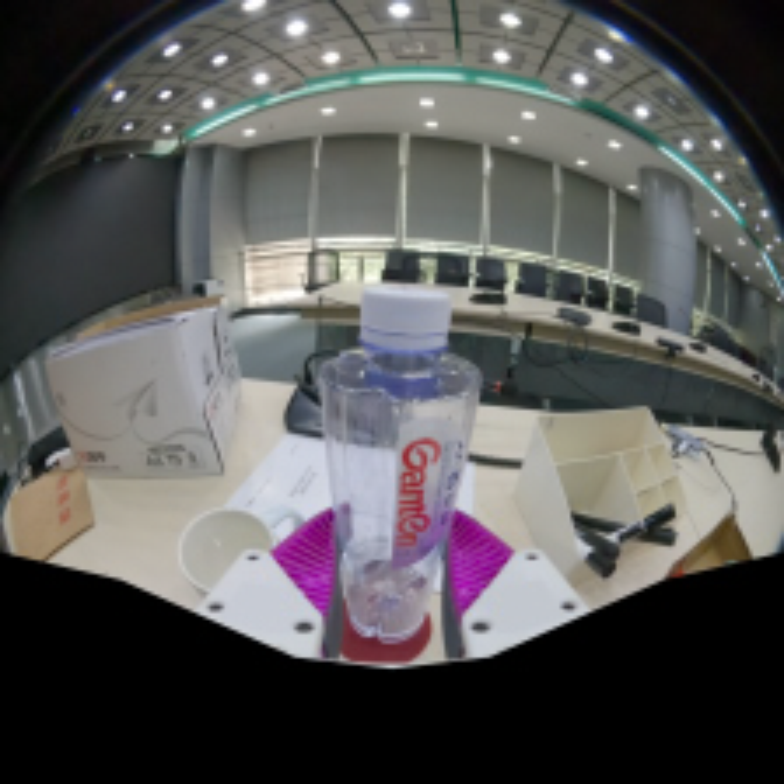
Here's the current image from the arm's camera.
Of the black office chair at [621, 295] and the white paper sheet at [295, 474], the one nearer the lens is the white paper sheet.
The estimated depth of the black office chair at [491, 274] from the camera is 432.0cm.
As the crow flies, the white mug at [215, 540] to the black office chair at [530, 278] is 465.8cm.
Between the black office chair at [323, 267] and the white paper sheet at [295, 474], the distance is 459.2cm.
